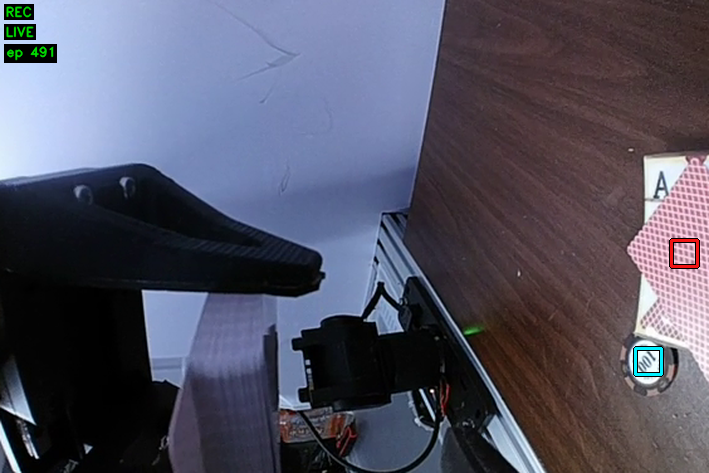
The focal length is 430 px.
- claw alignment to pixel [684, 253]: 16.3cm to the right and 1.5cm up
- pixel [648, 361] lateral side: right
